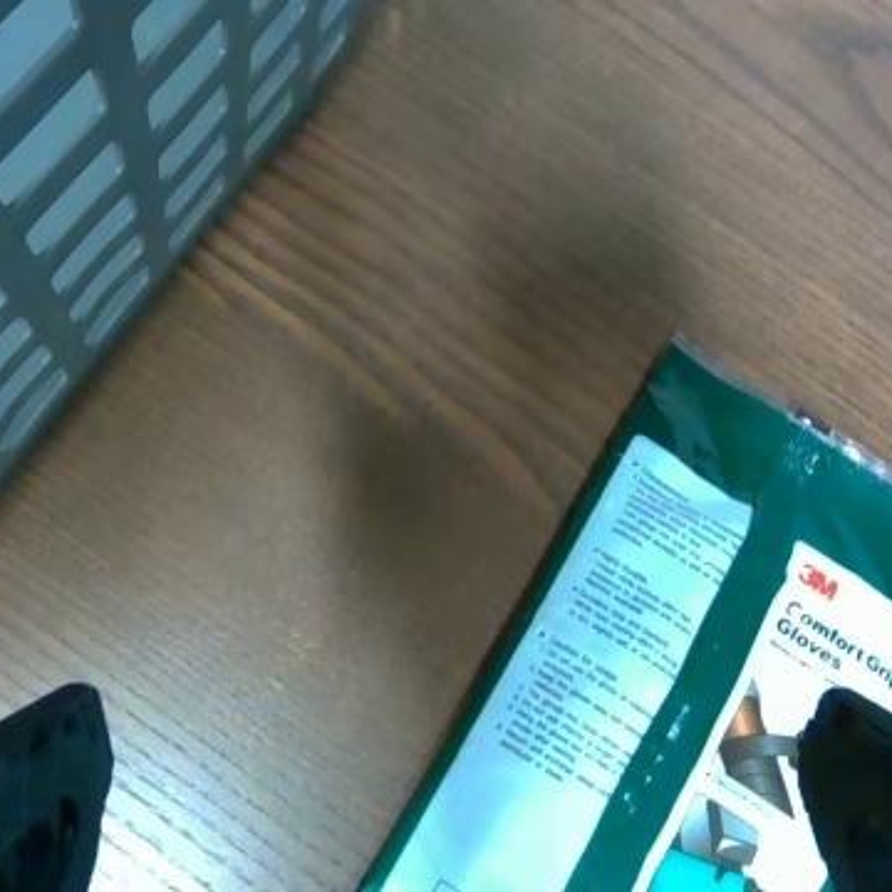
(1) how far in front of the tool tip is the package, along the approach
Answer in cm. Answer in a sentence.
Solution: Measured along the approach axis, the fingertips are short of the package by 16.2 cm.
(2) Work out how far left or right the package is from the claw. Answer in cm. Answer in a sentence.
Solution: Seen from the wrist camera, the package is offset from the fingertips by 10.6 cm to the right.
